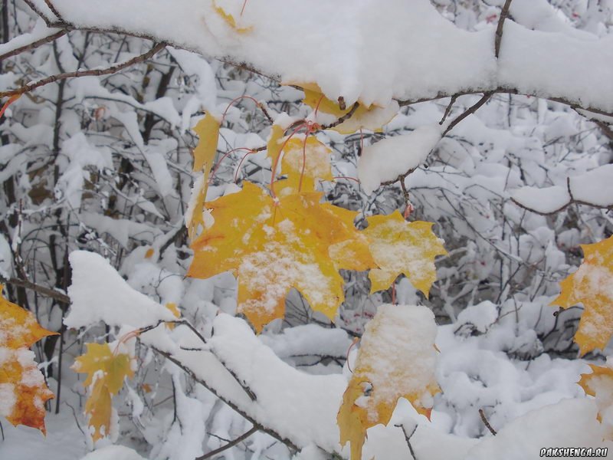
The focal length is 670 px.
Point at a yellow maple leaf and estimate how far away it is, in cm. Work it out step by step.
Pixel: (278, 251)
Edges: (195, 240), (372, 263)
Span in pixels = √((372 − 195)² + (263 − 240)²) = 178 px
Real span ≈ 12.8 cm
Depth = focal length × real span ÷ span in pixels = 670 × 12.8 ÷ 178 = 48.2 cm
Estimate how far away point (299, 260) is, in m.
0.480
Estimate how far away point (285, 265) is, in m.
0.478
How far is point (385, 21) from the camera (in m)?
0.474
